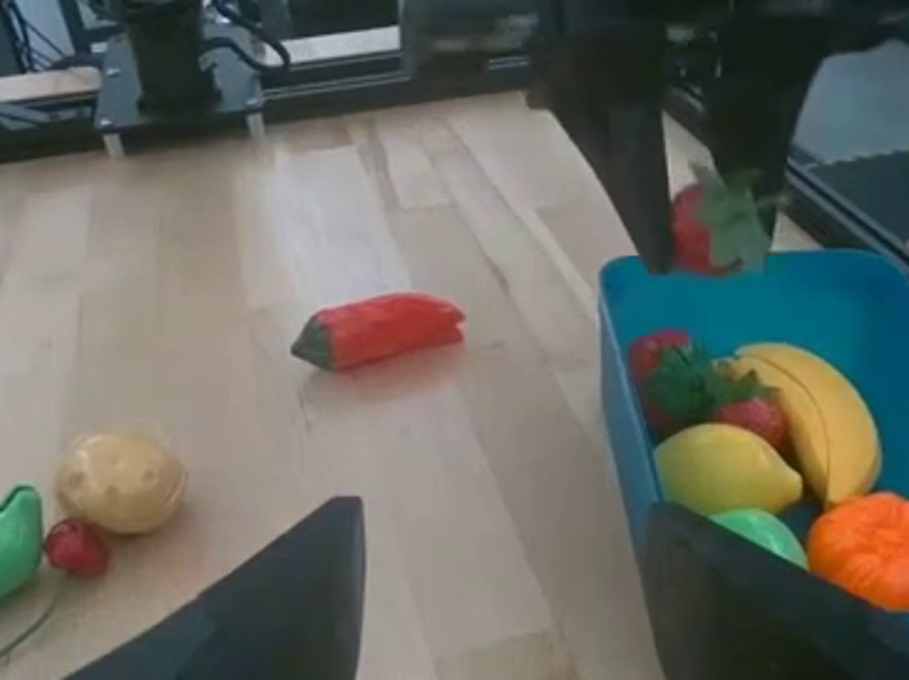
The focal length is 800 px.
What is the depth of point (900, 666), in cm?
6.3
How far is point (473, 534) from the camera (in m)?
0.329
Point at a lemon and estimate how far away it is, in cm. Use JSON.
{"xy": [723, 472], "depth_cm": 29.6}
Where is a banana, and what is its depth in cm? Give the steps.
Position in the image: (835, 440)
Edge pixels: (790, 429), (853, 388)
Size in the image = √((853 - 790)² + (429 - 388)²) = 75 px
True size ≈ 3.2 cm
Depth = focal length · true size / size in the image = 800 · 3.2 / 75 = 34.1 cm
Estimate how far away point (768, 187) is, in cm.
26.3
